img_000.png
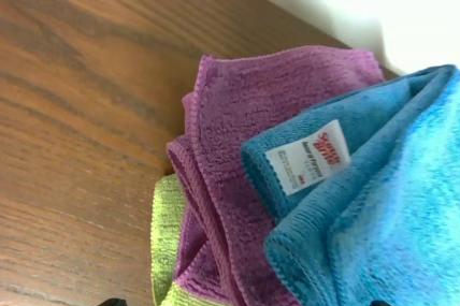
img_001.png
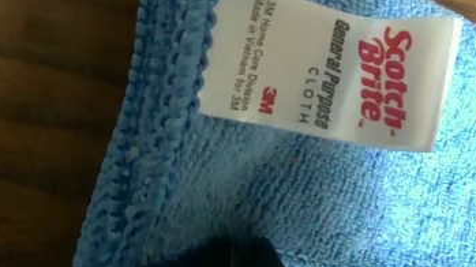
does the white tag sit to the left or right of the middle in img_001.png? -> Right.
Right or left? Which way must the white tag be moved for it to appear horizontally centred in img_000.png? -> Left.
